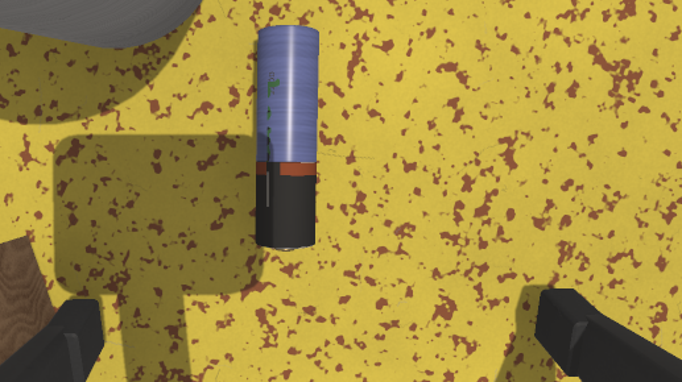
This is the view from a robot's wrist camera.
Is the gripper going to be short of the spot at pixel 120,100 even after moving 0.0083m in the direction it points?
Yes.
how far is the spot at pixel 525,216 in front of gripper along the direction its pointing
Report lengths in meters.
0.011m.
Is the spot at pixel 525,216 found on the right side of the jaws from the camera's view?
Yes.
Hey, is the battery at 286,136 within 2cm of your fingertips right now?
No.
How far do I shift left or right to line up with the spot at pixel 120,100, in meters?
Left 0.049m.
